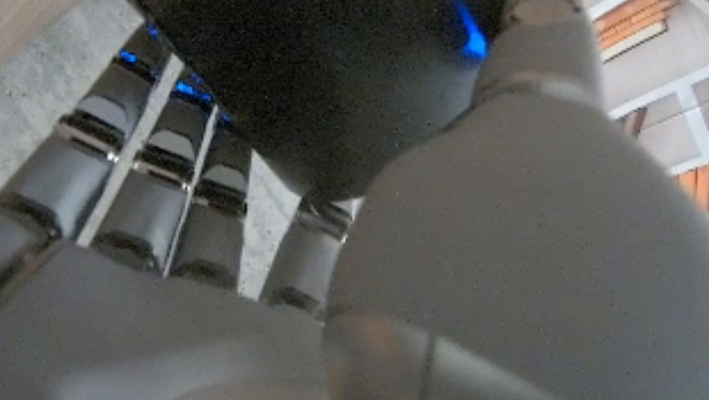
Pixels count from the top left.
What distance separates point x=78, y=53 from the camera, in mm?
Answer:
559 mm
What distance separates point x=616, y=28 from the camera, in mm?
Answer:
725 mm
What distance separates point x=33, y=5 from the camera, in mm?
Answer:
315 mm
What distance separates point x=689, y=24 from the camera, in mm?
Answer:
719 mm
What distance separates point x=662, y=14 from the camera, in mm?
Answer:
712 mm
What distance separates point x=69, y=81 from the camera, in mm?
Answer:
533 mm
